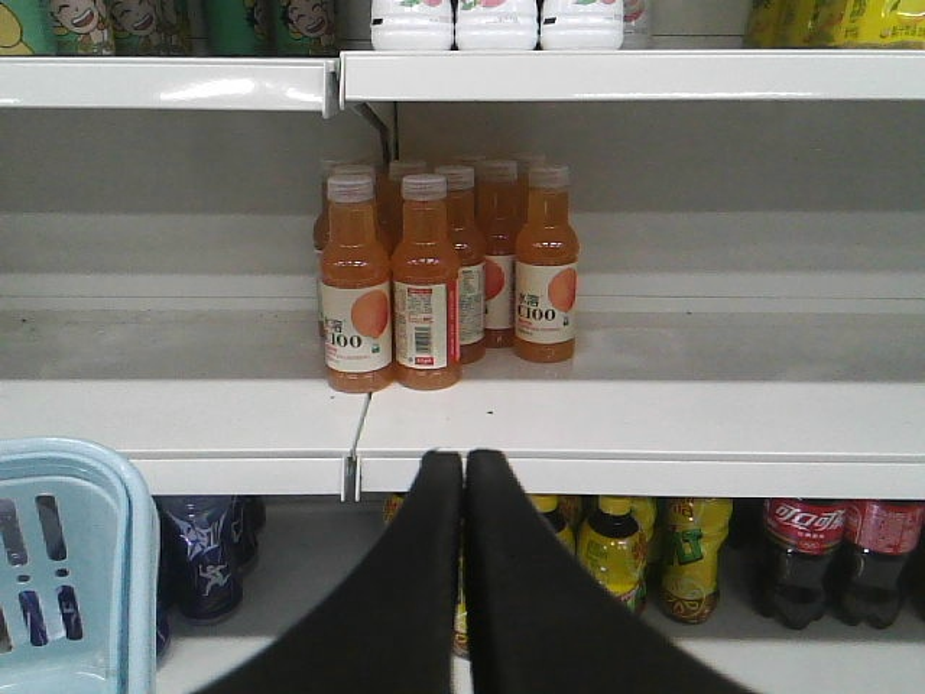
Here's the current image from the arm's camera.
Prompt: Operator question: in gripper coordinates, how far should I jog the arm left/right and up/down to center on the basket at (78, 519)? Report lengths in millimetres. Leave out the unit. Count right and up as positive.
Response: [-174, -134]

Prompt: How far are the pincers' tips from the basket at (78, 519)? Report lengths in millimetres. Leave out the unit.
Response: 285

